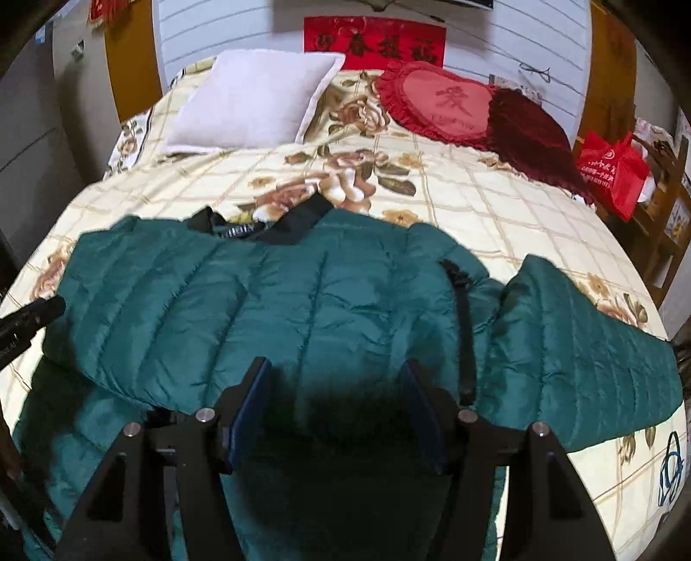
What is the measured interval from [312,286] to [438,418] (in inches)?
4.72

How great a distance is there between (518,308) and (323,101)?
772 mm

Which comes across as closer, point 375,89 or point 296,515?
point 296,515

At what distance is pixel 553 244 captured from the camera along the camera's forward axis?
291 millimetres

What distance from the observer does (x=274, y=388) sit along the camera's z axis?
136mm

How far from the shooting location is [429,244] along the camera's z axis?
219mm

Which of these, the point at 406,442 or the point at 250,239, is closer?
the point at 406,442

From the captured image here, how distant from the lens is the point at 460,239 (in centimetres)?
28.5

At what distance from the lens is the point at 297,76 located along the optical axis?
0.487 m

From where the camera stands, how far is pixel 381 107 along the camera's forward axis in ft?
2.227

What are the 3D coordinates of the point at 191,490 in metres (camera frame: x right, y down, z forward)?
(-0.035, 0.047, 0.044)

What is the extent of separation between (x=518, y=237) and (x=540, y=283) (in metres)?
0.186

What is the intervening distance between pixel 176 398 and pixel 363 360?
11.2 cm

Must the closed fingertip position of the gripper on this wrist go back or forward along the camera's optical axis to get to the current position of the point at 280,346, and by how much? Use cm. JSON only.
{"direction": "forward", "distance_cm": 2.2}

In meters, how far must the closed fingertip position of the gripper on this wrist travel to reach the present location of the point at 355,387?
0.020

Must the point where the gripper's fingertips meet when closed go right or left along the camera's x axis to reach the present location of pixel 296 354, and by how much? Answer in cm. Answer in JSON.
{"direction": "left", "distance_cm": 2.3}

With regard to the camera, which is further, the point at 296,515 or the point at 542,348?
the point at 542,348

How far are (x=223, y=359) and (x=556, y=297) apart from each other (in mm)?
239

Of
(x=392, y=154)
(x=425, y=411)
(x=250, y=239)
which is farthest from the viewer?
(x=392, y=154)

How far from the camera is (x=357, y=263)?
18.6 cm

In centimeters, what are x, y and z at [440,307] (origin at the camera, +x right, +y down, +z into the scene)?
(6.6, 0.8, 15.6)

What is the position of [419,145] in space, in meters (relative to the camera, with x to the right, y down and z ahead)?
(0.233, -0.410, 0.612)

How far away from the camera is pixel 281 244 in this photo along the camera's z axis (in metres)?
0.232

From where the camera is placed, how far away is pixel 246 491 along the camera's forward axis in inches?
4.33

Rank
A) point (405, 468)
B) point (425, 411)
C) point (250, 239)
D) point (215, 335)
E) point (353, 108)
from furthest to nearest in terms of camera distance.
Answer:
point (353, 108) > point (250, 239) > point (215, 335) > point (405, 468) > point (425, 411)

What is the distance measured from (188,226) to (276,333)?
199 mm

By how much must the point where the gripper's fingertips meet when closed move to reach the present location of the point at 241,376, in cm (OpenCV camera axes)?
(-5.2, 0.9, 0.6)
